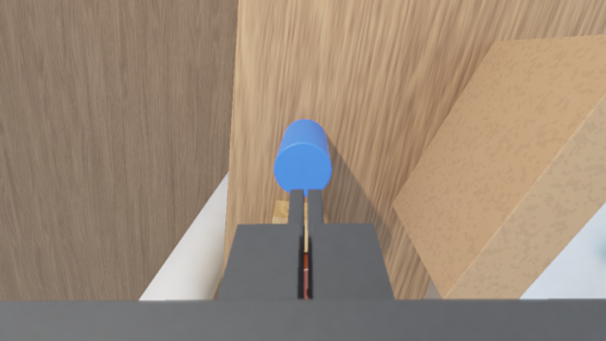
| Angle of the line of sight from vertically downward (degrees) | 20 |
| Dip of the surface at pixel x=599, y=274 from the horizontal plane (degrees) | 0 |
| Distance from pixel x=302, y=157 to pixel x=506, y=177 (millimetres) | 129 |
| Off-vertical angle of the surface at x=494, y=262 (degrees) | 90 |
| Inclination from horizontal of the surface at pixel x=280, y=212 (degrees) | 89 |
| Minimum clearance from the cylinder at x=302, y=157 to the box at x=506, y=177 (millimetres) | 89 |
